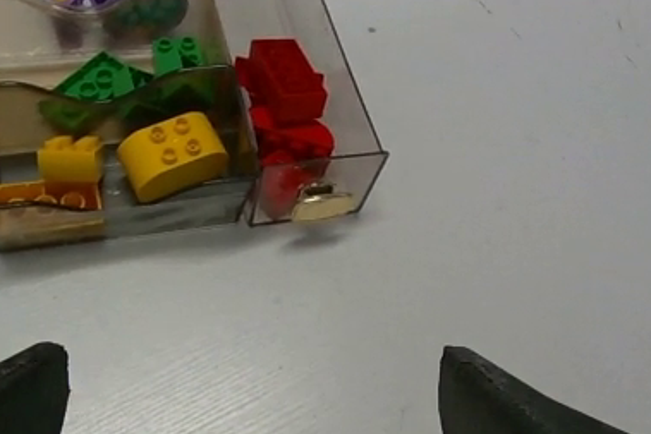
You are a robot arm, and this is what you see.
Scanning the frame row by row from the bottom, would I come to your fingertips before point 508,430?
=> no
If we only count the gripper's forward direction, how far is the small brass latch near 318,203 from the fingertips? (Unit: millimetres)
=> 217
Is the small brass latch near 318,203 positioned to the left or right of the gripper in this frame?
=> right
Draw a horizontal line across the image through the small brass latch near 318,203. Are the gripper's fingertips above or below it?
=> below
